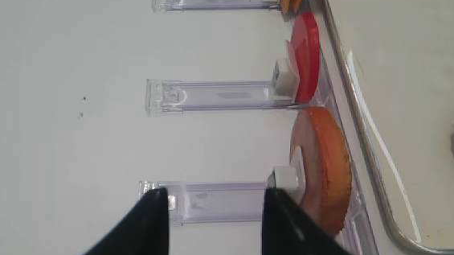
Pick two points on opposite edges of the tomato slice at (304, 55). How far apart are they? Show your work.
Physical size ≈ 7.9 cm
Endpoints: (303, 14), (306, 102)
Size in the image = sqrt((306 - 303)^2 + (102 - 14)^2) = 88 px
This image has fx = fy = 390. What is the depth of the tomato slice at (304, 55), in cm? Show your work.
Depth = focal length * physical size / size in the image = 390 * 7.9 / 88 = 35.0 cm
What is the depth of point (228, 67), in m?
0.422
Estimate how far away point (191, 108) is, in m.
0.390
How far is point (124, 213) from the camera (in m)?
0.325
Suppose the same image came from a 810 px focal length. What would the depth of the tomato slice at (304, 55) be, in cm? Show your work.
Depth = focal length * physical size / size in the image = 810 * 7.9 / 88 = 72.7 cm
